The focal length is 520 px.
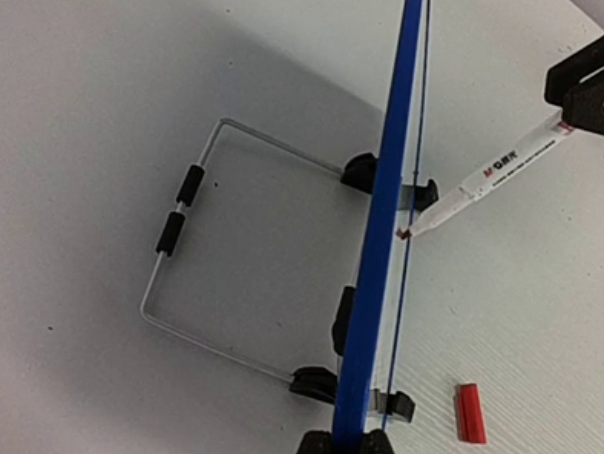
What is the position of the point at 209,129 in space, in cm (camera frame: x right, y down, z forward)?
(-6.7, -6.9, 36.9)

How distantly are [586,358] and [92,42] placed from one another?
1.541 feet

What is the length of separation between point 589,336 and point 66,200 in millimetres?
408

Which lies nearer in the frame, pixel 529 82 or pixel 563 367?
pixel 563 367

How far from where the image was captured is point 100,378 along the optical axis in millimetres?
275

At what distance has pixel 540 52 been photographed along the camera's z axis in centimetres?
54.7

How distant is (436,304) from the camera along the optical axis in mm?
356

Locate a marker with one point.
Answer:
(502,171)

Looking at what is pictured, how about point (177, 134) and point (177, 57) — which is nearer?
point (177, 134)

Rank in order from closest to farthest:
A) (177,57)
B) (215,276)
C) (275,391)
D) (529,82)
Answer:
(275,391) < (215,276) < (177,57) < (529,82)

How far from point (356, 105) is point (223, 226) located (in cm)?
16.0

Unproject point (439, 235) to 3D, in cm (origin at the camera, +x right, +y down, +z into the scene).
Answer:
(10.3, 0.7, 38.3)

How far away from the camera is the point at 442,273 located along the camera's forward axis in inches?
14.52

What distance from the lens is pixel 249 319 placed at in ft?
1.03

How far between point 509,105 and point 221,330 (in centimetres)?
35.8

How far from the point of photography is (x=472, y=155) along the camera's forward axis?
43.2 centimetres

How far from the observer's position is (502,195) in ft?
1.38

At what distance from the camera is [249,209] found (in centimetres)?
34.9
